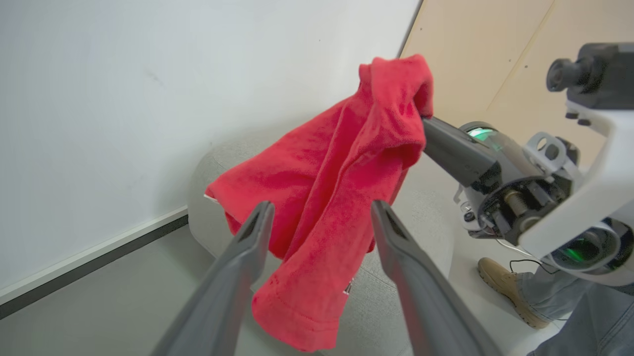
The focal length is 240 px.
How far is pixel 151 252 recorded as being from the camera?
2.120ft

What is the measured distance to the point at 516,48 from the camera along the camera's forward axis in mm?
1198

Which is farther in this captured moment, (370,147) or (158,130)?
(158,130)

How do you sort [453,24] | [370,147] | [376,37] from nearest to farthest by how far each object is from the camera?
[370,147] → [376,37] → [453,24]

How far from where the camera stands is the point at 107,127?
44.3 centimetres

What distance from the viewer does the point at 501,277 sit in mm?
852

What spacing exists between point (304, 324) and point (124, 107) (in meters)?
0.531

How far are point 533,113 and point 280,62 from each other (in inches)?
54.45

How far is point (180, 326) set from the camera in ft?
0.186

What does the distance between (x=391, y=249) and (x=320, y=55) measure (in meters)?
0.936

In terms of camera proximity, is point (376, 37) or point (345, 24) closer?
point (345, 24)

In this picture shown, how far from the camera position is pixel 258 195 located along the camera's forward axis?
0.572 ft

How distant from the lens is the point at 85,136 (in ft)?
1.374

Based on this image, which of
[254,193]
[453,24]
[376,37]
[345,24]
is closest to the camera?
[254,193]

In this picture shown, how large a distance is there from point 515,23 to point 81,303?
1.980 metres

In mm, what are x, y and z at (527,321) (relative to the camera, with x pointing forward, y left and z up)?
(784, -713, -452)

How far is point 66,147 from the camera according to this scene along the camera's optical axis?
0.402m

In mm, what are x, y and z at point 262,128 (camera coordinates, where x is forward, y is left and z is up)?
(814, 185, 203)

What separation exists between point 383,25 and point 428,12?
0.445 m

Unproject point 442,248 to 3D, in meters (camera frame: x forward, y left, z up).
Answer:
(0.468, -0.243, -0.118)

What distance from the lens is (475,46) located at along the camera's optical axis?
1293 millimetres

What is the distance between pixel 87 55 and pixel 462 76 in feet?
5.384

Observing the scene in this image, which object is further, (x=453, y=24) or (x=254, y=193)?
(x=453, y=24)
